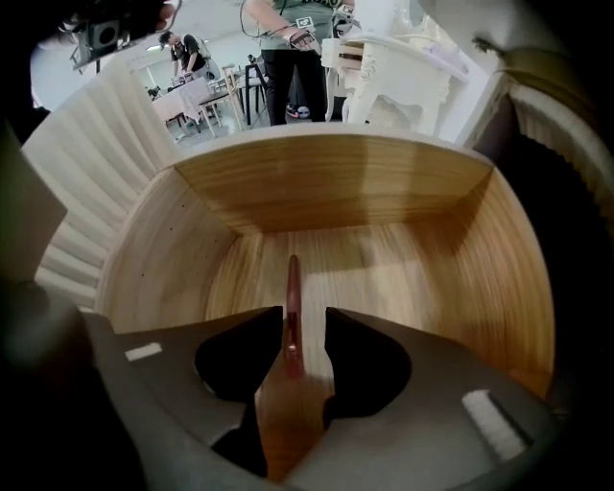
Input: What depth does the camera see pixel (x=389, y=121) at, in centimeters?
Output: Depth: 62.7cm.
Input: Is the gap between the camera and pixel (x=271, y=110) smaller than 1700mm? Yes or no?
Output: Yes.
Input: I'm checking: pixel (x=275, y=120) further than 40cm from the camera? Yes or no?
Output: Yes.
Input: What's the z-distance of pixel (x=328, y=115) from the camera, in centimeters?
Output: About 128.4cm from the camera.
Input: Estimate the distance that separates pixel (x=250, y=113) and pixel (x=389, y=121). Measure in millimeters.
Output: My estimate is 1859mm.
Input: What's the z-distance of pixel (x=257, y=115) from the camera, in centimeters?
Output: It's roughly 148.9cm from the lens.
